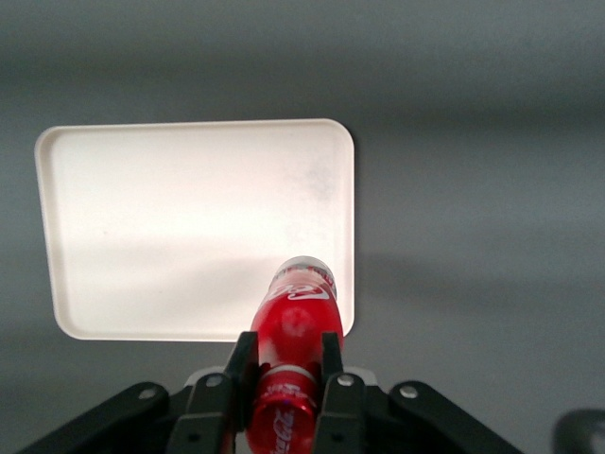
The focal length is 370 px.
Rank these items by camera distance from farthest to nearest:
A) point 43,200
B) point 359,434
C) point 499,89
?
1. point 43,200
2. point 499,89
3. point 359,434

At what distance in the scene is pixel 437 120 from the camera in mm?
411

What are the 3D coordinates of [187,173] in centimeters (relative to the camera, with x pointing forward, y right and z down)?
(43.3, -14.2, -6.4)

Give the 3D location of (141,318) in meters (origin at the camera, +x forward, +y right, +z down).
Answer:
(0.464, -0.212, 0.116)

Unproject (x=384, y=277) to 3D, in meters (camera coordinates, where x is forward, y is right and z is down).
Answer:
(0.441, 0.093, 0.061)

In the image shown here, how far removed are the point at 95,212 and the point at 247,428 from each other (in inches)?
16.21

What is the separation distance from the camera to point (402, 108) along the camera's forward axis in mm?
411

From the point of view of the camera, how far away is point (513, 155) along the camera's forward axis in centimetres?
41.3

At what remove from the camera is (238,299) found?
453 millimetres

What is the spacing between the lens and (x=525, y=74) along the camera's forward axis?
1.310 feet

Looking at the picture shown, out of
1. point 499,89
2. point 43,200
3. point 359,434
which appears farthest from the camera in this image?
point 43,200

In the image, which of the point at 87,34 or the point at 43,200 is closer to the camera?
the point at 87,34

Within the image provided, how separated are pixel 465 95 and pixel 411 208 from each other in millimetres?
139

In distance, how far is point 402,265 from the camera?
438 mm

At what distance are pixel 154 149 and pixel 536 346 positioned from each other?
522 mm

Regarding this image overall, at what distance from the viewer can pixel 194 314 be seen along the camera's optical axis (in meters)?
0.46

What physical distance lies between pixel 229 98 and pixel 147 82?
0.10m

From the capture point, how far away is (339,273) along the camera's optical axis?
17.28 inches

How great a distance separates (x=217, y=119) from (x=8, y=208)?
0.29m

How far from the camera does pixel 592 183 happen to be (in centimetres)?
41.3

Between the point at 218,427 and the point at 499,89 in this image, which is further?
the point at 499,89

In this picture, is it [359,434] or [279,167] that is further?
[279,167]

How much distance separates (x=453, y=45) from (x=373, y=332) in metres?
0.34
